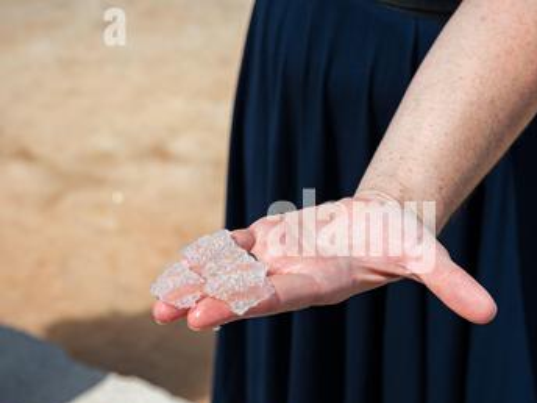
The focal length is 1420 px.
Input: will need to grip the white salt crystal located at (178, 286), how wide is it
Output: 29 mm
Input: What length does the salt crystal located at (214, 275) have?
Output: 64 mm
Input: How far off is the salt crystal located at (214, 275) from whoever took this picture?
Output: 832 mm
Input: What's the straight distance from the salt crystal located at (214, 275) over to the white salt crystal located at (178, 286)?
Output: 24 mm
